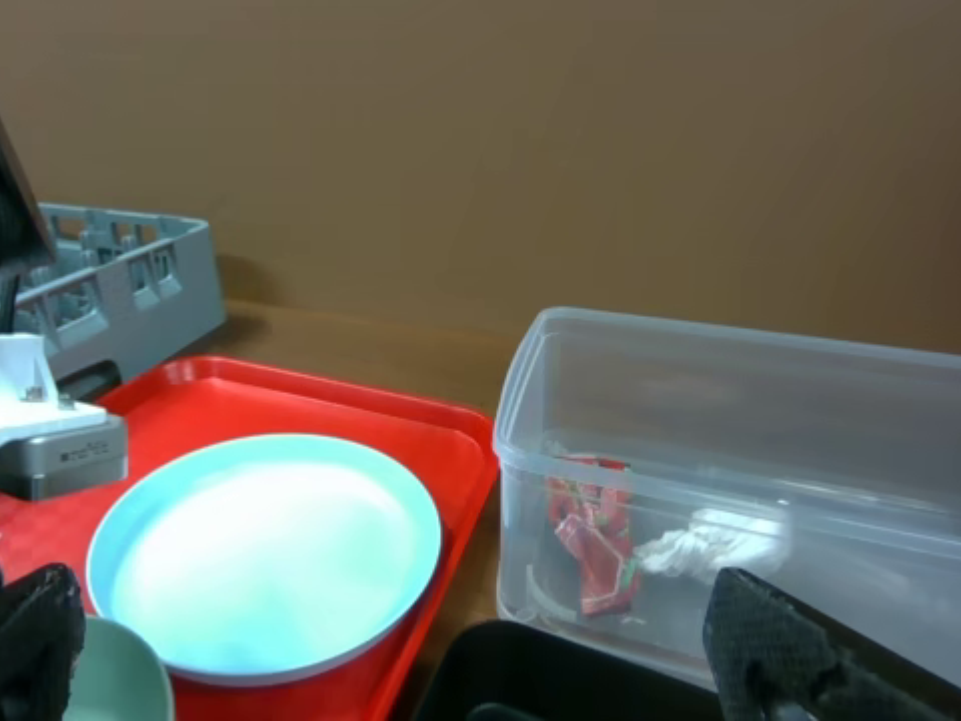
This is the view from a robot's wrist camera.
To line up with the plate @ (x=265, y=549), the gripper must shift left.
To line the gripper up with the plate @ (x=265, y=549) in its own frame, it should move 7.3 cm to the left and 17.5 cm down.
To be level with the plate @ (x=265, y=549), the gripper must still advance 21.2 cm.
